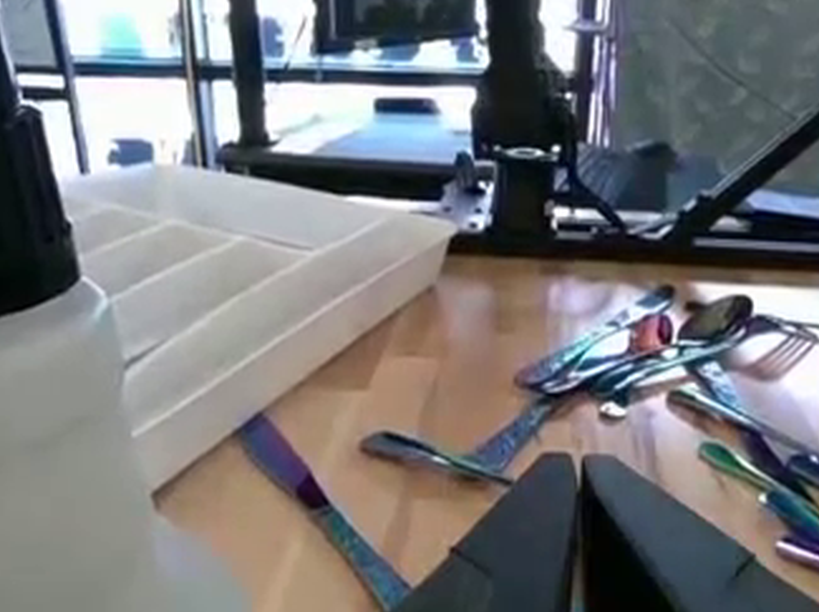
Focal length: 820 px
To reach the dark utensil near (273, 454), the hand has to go left.
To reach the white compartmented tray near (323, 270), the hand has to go left.
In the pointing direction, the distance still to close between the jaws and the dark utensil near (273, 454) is 0.29 metres.
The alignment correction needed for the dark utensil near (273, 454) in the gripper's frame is 0.13 metres left and 0.14 metres down.
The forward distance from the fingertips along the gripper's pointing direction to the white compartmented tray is 0.40 metres.
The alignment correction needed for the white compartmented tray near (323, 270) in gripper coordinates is 0.12 metres left and 0.07 metres down.
